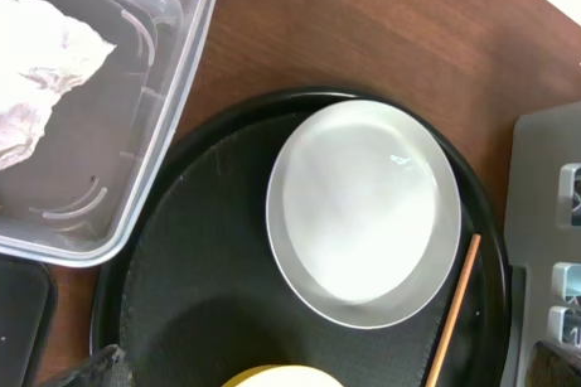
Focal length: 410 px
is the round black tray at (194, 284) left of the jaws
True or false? True.
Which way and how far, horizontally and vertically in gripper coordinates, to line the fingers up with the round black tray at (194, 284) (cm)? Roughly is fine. 10 centimeters to the left / 10 centimeters down.
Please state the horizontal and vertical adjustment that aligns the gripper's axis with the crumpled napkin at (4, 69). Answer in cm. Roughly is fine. 18 centimeters to the left / 5 centimeters up.
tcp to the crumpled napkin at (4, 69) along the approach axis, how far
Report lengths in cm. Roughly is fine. About 16 centimeters.
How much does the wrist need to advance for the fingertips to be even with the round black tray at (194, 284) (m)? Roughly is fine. About 0.17 meters.
